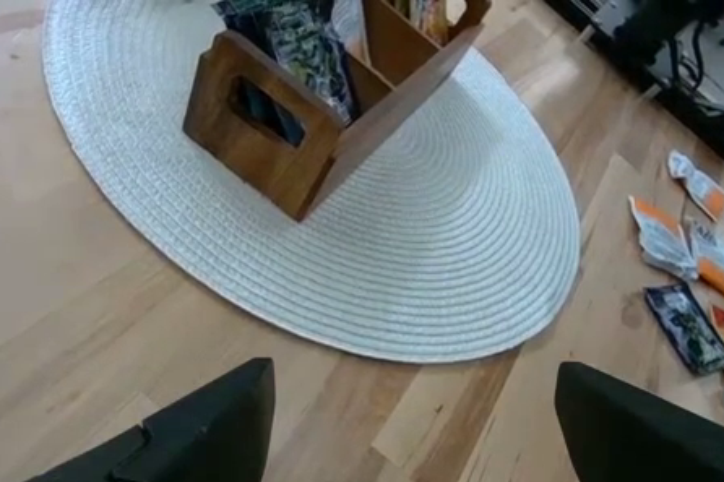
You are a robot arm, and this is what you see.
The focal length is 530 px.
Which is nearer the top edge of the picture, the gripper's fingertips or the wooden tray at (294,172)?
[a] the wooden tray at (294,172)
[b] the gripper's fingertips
[a] the wooden tray at (294,172)
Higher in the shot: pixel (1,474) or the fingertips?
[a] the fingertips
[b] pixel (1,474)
[a] the fingertips
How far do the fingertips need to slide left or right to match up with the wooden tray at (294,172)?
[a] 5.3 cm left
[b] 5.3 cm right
[a] 5.3 cm left
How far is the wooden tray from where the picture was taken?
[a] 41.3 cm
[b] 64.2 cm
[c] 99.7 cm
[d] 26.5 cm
[d] 26.5 cm
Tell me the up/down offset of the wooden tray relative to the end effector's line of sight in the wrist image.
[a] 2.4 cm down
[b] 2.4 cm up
[b] 2.4 cm up
